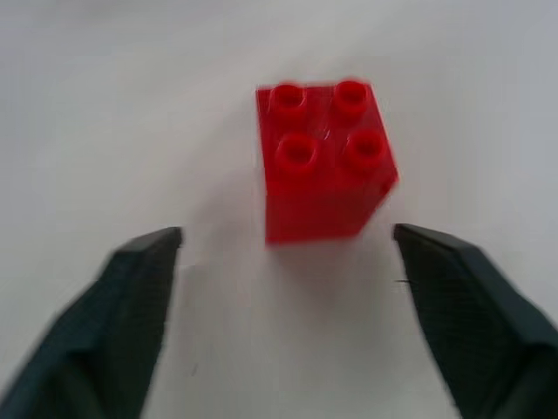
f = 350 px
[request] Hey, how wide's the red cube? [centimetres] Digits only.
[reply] 3.2
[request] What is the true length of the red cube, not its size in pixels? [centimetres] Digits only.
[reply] 4.8
